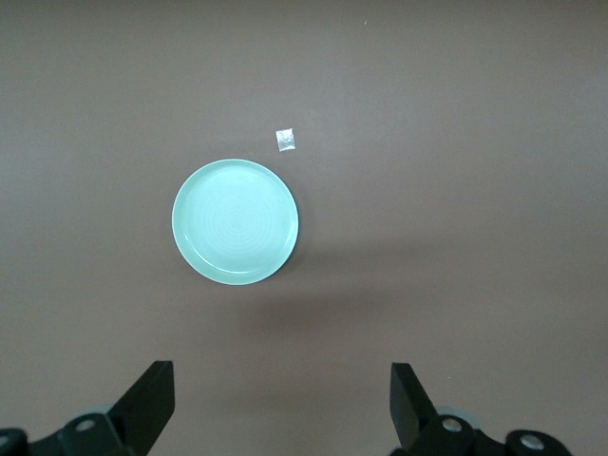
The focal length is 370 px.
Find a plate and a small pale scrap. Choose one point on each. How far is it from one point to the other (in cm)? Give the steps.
Plate: pixel (235, 211), depth ≈ 54.4 cm
Small pale scrap: pixel (286, 142), depth ≈ 53.3 cm
Gap across the image ≈ 12.5 cm
Depth gap = 54.4 - 53.3 = 1.1 cm
Straight-line distance = √(gap across the image² + depth gap²) = √(12.5² + 1.1²) = 12.5 cm
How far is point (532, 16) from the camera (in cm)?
50.4
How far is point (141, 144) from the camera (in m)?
0.537
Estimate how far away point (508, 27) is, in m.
0.506
